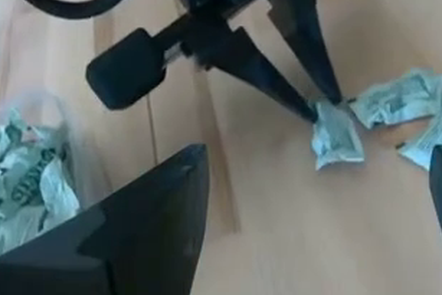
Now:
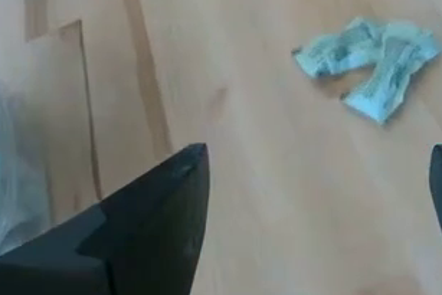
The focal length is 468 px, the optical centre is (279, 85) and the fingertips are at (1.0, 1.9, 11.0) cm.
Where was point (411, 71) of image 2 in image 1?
out of view
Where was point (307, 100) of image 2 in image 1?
[363, 149]
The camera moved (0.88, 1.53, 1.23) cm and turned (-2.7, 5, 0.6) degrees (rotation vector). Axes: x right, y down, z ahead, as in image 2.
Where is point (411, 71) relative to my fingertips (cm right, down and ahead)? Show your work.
In image 1: out of view, so can't triangulate
Depth: about 23.5 cm
Right of the camera = (x - centre x) * depth / focal length = (411 - 279) * 23.5 / 468 = 6.6 cm
Down from the camera = (y - centre y) * depth / focal length = (71 - 85) * 23.5 / 468 = -0.7 cm
From the fingertips = (right, down, depth) - fingertips = (6.6, -0.7, 23.5) - (1.0, 1.9, 11.0) = (5.6, -2.6, 12.5) cm
Would the fingertips close on that exact spot? no
